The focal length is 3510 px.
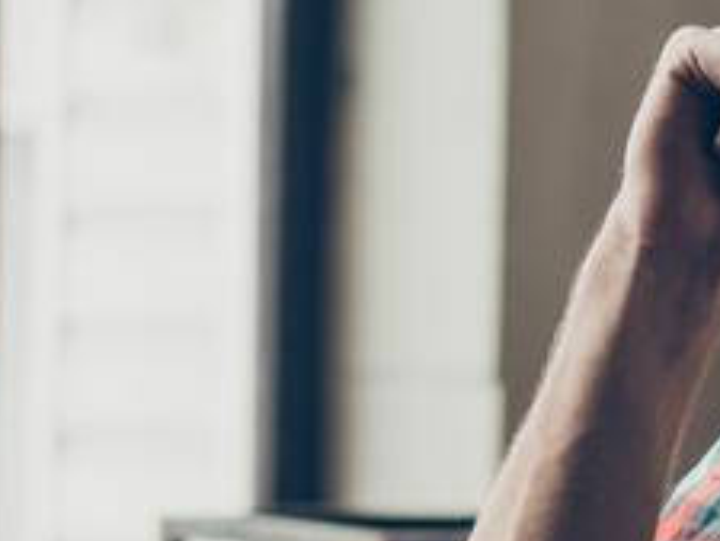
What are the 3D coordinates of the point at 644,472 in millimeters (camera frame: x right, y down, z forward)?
(130, 92, 1599)

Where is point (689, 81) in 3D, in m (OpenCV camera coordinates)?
(0.16, -0.09, 1.65)

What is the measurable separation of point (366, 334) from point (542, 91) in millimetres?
332

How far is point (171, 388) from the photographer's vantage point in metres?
3.82

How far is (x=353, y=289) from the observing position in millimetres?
3895

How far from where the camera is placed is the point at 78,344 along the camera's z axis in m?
3.71

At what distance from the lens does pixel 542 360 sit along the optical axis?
12.5 ft

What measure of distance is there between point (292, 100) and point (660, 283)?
7.38ft

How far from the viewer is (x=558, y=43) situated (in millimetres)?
3857

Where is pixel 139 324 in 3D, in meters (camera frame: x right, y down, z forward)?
(-0.24, 0.06, 3.78)

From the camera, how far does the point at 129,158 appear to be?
3.77 metres

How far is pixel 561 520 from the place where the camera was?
1.60 metres

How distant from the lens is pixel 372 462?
12.7 ft

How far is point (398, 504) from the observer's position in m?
3.87
